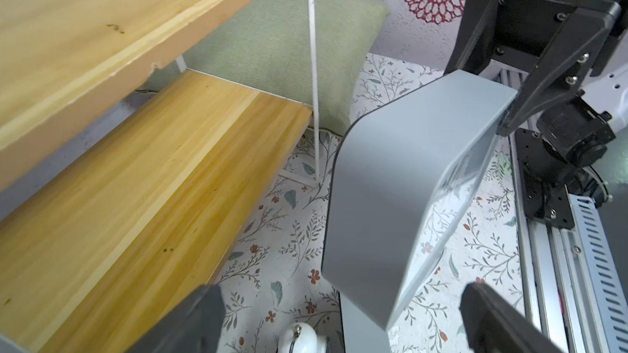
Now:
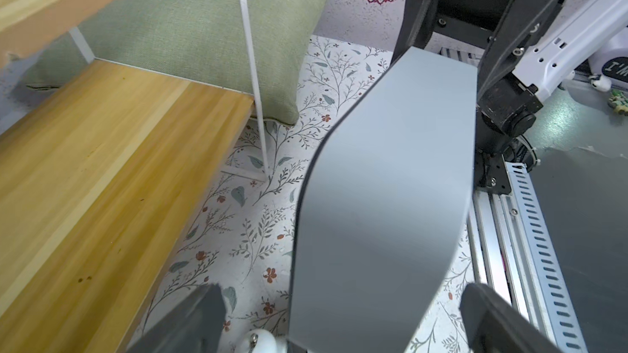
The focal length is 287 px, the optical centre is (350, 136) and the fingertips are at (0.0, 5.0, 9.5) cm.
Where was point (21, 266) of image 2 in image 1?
[124, 232]
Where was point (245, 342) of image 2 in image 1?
[289, 333]
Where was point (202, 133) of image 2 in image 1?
[266, 137]
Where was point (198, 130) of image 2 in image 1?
[264, 134]
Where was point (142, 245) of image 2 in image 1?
[213, 228]
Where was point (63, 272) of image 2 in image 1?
[153, 242]
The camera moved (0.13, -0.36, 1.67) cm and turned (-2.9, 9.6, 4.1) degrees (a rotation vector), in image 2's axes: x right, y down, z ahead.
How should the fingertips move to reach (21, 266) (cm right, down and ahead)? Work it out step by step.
In image 1: (124, 232)
Lens distortion: small
With the camera's turn undone = (124, 232) rotated by (2.9, -9.6, -4.1) degrees = (48, 250)
Parallax in x = 48 - 21 = 27 px
Pixels from centre = 48 - 350 = -302 px
Depth = (focal length * move right - pixels from centre * move ahead) / parallax = (287 * 0.13 - (-302) * 1.67) / 27 = (37.31 - (-504.34)) / 27 = 541.65 / 27 = 20.1 cm
Right of the camera: about -23.2 cm
Down from the camera: about 8.6 cm
From the fingertips = (right, down, depth) - fingertips = (-23.2, 8.6, 20.1) - (0.0, 5.0, 9.5) = (-23.2, 3.6, 10.6) cm
Between the fingers? no
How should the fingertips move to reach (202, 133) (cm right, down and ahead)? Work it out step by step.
In image 1: (266, 137)
Lens distortion: small
With the camera's turn undone = (266, 137) rotated by (2.9, -9.6, -4.1) degrees = (210, 130)
Parallax in x = 210 - 202 = 8 px, too small to triangulate
Depth: about 28.1 cm
Right of the camera = (x - centre x) * depth / focal length = (202 - 350) * 28.1 / 287 = -14.5 cm
Down from the camera = (y - centre y) * depth / focal length = (133 - 136) * 28.1 / 287 = -0.3 cm
From the fingertips = (right, down, depth) - fingertips = (-14.5, -0.3, 28.1) - (0.0, 5.0, 9.5) = (-14.5, -5.3, 18.6) cm
Between the fingers? no
